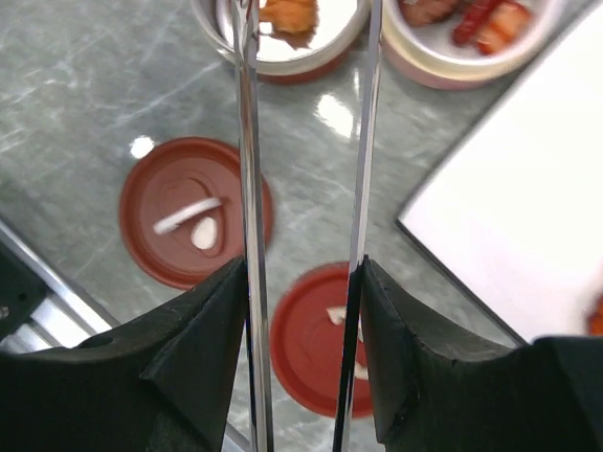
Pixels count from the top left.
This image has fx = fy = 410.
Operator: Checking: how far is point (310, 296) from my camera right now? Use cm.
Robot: 30.7 centimetres
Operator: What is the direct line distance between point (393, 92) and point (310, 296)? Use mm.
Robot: 164 millimetres
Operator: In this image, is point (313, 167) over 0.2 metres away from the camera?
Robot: yep
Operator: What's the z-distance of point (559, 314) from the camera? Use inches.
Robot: 11.4 inches
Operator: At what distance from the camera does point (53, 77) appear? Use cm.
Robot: 32.5 centimetres
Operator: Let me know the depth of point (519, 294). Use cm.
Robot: 28.9 centimetres
